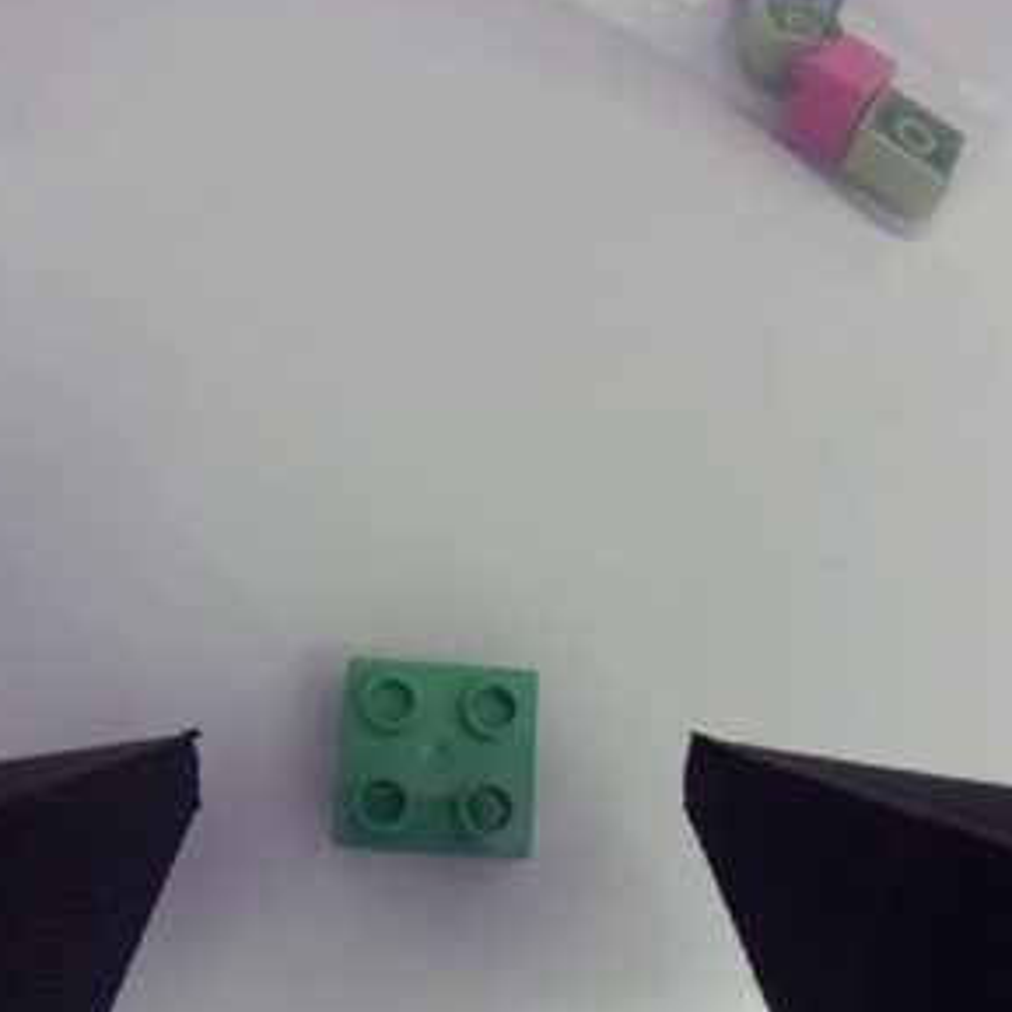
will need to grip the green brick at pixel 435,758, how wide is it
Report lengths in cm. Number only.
3.1
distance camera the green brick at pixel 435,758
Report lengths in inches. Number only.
4.9
